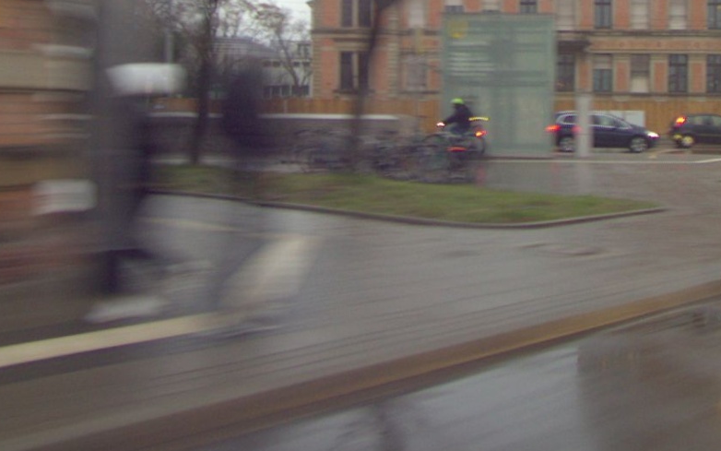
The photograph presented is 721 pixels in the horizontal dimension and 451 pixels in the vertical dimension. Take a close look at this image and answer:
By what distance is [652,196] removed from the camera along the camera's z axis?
15.2 m

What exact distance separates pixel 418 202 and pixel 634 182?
6650mm

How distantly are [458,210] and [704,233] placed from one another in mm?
3117

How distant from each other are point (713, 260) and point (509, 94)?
18395mm

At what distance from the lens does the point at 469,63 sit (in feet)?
87.9

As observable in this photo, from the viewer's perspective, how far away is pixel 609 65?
63.0 m

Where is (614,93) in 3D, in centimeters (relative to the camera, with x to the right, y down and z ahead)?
(1768, -884, 6284)

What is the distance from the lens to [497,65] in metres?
26.6

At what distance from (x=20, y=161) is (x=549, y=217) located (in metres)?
6.95

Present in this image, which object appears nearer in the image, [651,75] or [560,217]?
[560,217]

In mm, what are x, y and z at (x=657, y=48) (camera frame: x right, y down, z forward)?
(20610, -11790, 62251)

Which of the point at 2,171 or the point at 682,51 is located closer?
the point at 2,171

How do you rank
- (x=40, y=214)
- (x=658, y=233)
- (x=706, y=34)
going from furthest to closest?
(x=706, y=34)
(x=658, y=233)
(x=40, y=214)

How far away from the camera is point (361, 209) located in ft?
40.6

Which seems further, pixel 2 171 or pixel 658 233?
pixel 658 233

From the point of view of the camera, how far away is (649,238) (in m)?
10.3

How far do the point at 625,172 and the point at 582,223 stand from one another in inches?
367

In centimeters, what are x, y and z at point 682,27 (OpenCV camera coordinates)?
(2233, -1317, 6201)

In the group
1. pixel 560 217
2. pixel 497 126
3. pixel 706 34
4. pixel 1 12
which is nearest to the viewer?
pixel 1 12

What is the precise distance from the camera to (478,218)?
37.9 ft

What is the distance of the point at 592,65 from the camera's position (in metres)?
62.7

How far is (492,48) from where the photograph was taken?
87.3 feet

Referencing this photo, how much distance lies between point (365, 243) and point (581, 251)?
2.14 meters
